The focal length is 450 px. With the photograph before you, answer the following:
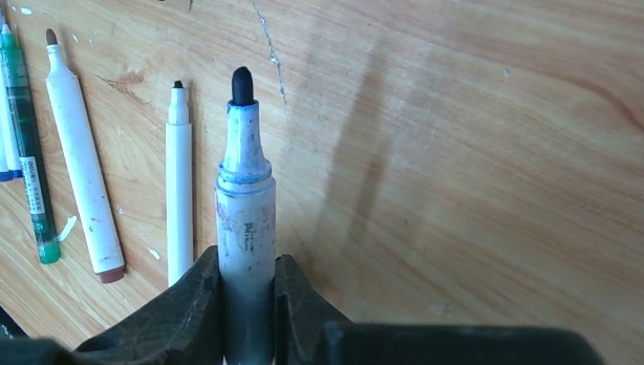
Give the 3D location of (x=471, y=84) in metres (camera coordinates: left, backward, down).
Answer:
(-0.034, -0.111, -0.023)

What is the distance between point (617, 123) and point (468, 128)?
29 millimetres

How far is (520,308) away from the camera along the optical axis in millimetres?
117

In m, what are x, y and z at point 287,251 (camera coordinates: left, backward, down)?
(0.012, -0.149, 0.023)

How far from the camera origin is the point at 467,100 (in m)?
0.112

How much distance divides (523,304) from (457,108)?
0.051 m

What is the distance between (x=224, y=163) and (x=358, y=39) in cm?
4.9

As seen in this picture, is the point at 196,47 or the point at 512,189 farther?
the point at 196,47

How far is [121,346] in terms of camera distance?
0.221 feet

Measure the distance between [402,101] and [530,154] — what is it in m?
0.032

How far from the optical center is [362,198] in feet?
0.431

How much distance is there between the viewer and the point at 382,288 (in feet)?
0.443

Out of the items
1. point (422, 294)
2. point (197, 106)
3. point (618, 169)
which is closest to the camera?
point (618, 169)

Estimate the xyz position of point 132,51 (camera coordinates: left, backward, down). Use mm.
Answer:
(71, -164, -49)

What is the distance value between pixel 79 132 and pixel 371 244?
0.134 m

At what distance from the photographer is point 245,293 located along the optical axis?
0.112 metres

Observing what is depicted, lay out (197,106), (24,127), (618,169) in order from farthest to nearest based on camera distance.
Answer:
(24,127) → (197,106) → (618,169)

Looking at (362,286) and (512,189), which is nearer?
(512,189)

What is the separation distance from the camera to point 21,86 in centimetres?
20.2

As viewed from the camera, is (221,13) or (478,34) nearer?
(478,34)

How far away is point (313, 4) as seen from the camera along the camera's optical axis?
4.93 inches

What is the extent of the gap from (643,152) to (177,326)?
9.8cm

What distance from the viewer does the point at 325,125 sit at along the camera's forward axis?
13.2 cm
